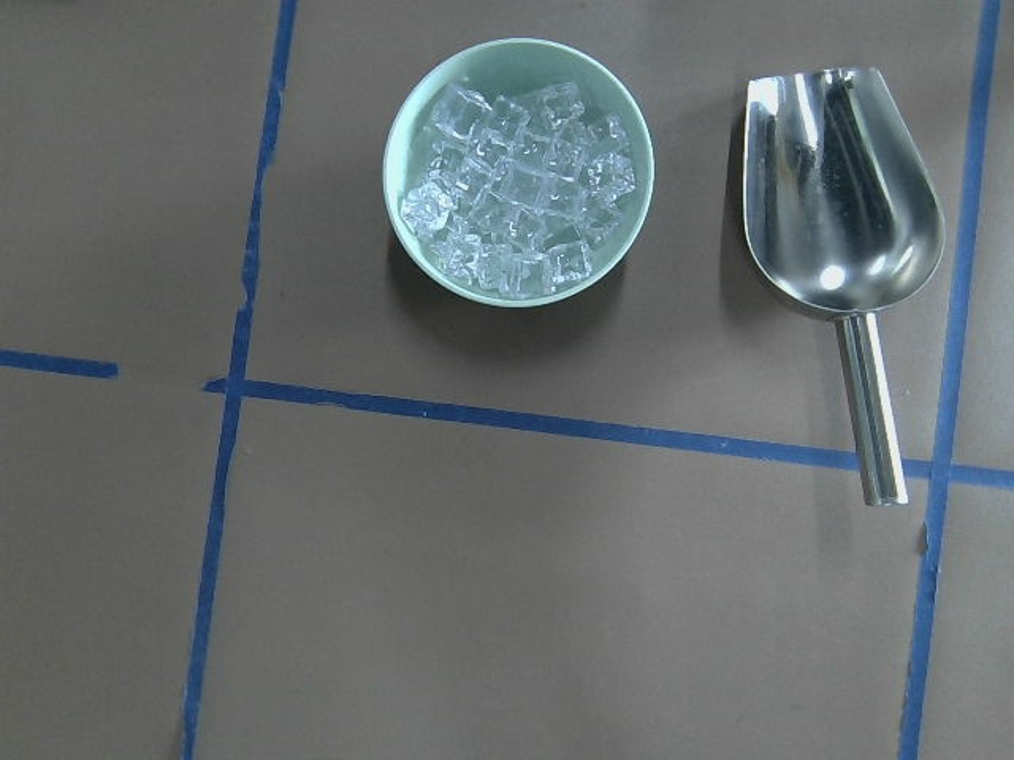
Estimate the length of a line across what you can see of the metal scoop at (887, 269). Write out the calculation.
Real size ≈ 7.6 cm
Opposite edges: (796, 304), (941, 249)
Size in the image = √((941 − 796)² + (304 − 249)²) = 155 px
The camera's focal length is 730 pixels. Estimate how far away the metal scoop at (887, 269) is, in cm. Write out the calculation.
Depth = focal length × real size / size in the image = 730 × 7.6 / 155 = 35.8 cm
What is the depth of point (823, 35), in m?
0.42
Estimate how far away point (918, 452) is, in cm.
40.5
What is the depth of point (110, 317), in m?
0.43
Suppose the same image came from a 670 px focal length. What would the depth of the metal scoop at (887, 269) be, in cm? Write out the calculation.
Depth = focal length × real size / size in the image = 670 × 7.6 / 155 = 32.9 cm
